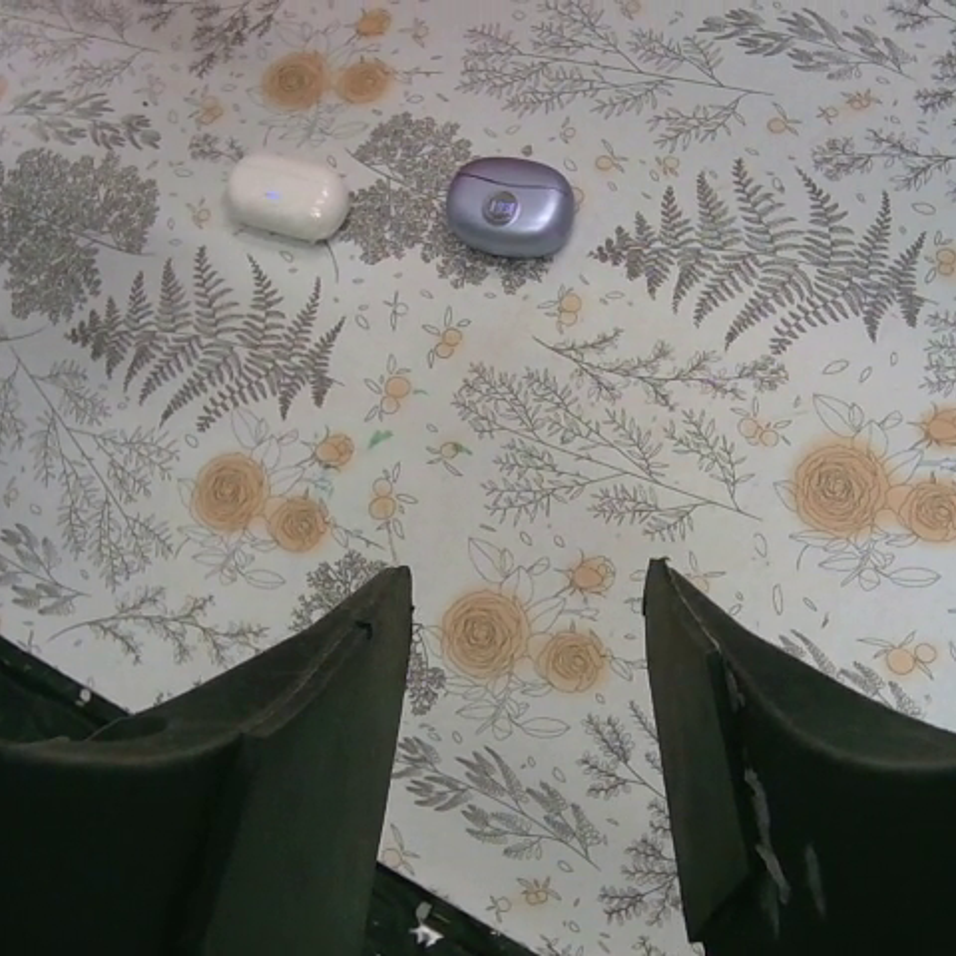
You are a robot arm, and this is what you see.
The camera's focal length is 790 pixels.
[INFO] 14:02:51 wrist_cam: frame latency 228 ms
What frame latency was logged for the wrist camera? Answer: 228 ms
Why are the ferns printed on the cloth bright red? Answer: The printed ferns are not bright red; they are dark grey.
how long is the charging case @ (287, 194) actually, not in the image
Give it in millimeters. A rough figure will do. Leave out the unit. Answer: 65
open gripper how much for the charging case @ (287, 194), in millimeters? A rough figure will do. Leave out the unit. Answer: 38
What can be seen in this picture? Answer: Two small rounded cases, one white and one purplish-grey, lie on a floral and fern patterned surface, with two dark gripper fingers in front.
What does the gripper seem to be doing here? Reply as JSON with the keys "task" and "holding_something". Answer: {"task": "possibly getting ready to pick up one of the small cases", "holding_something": false}
